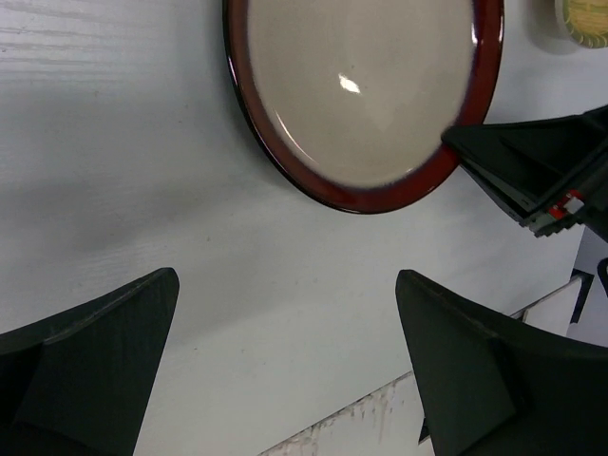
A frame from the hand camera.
1. Let me know the depth of the spot at (x=139, y=127). Measure in centimeters. A rough figure will do. Reply in plain English.
Around 18 cm.
2. distance camera the spot at (x=197, y=377)
Measure in centimeters. A rough figure will do. Reply in plain English.
Estimated at 24 cm.
3. Distance of the plate at (x=360, y=86) from camera < 34 cm? (Y/N)
Y
4. Compute the depth of the spot at (x=380, y=275) in camera coordinates. Measure in centimeters. A rough figure will do. Reply in plain English.
About 31 cm.
5. How long would a straight line from the plate at (x=360, y=86) to the spot at (x=197, y=377) be? Measure in centimeters. A rough figure will do. Reply in plain English.
Somewhere around 22 cm.
6. Is the spot at (x=121, y=396) at less than 5 cm from the camera? (Y/N)
N
